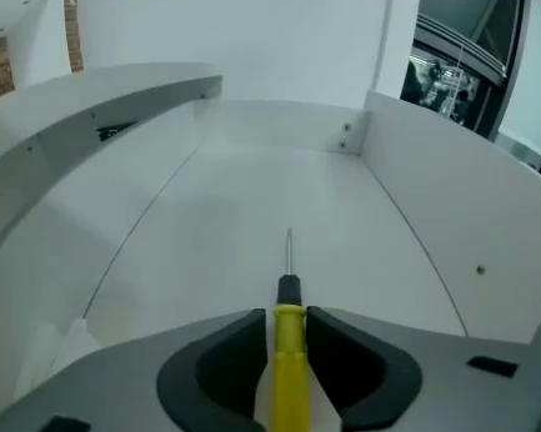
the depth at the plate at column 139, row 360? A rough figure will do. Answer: This photo doesn't show any plate.
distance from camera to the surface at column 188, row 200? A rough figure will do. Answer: 8 inches
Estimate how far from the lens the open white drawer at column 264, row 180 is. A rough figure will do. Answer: 9 inches
